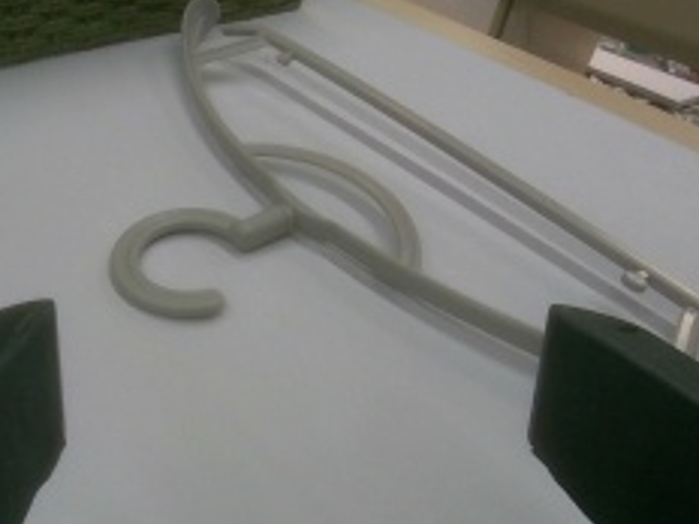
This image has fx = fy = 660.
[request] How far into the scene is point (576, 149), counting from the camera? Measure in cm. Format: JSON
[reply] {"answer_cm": 41.0}
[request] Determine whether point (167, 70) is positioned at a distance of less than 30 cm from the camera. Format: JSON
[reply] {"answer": false}
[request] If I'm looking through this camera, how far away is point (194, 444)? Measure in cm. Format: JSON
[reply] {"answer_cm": 20.2}
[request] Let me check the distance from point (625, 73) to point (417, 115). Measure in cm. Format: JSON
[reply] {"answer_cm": 213.8}
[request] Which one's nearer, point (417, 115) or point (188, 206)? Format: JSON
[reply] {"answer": "point (188, 206)"}
